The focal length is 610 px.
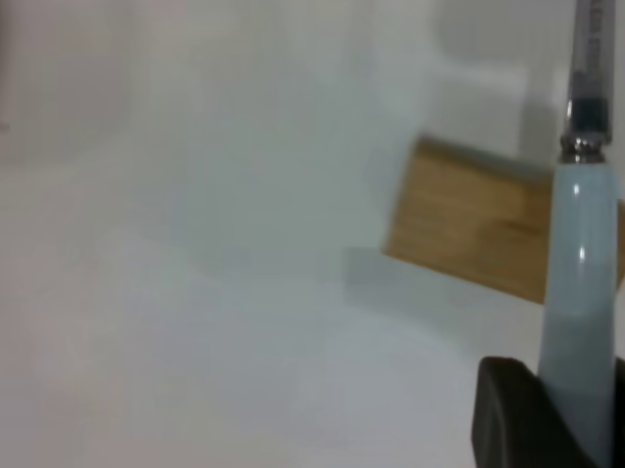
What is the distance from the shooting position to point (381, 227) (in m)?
0.211

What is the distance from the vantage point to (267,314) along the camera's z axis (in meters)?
0.230

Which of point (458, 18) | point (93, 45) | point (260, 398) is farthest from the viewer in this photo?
point (260, 398)

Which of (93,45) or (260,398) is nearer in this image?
(93,45)

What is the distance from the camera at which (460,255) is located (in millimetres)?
181

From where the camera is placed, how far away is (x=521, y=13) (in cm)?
18.2

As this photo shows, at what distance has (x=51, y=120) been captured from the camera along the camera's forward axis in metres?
0.223

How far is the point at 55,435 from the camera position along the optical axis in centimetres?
26.6

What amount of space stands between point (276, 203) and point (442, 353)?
0.263 feet

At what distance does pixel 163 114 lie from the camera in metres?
0.214

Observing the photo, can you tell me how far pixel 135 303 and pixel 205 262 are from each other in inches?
1.41

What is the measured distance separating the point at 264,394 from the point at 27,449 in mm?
116

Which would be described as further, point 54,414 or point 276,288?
point 54,414

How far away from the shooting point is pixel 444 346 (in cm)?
22.0

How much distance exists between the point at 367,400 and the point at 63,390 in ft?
0.421

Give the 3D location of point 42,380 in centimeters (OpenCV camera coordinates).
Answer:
(-11.4, 6.2, 26.0)

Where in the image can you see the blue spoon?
(577, 292)

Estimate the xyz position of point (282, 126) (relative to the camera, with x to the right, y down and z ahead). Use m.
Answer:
(-0.010, -0.037, 0.207)
